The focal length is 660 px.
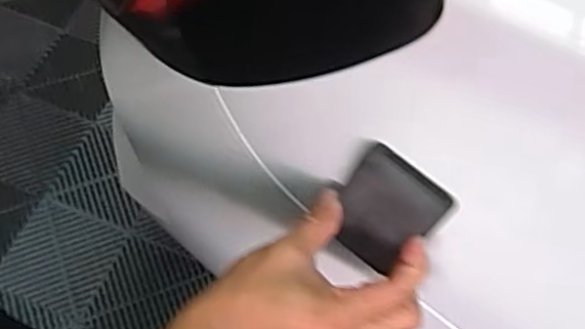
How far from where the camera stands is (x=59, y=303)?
4.114ft

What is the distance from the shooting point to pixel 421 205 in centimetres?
38.4

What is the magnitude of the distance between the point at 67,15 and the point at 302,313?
1.34 metres

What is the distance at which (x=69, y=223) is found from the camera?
1.33 m

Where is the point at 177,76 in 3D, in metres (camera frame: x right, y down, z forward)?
(-0.082, -0.063, 0.474)

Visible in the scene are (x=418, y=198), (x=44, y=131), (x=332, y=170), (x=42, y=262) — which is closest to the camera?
(x=418, y=198)

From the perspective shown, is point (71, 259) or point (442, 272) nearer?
point (442, 272)

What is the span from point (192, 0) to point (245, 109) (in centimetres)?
8.1

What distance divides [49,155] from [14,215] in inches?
5.76

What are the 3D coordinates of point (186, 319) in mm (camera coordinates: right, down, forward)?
(-60, 88, 378)

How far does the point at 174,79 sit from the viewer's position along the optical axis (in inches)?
18.87

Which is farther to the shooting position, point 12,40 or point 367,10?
point 12,40

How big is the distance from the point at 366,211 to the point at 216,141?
0.15 metres

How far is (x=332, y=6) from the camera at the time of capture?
352 millimetres

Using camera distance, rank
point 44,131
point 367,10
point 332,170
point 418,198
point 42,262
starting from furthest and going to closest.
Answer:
point 44,131 → point 42,262 → point 332,170 → point 418,198 → point 367,10

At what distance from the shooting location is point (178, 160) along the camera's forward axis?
0.55 m

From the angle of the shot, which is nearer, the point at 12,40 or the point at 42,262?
the point at 42,262

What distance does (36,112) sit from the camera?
1.44 meters

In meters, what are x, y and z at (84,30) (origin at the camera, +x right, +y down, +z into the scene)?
(-0.477, -0.308, 1.524)

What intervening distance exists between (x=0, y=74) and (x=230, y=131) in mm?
1171

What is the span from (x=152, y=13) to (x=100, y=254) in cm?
94.7

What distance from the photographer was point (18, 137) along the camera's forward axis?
1.41m

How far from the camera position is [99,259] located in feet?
4.27
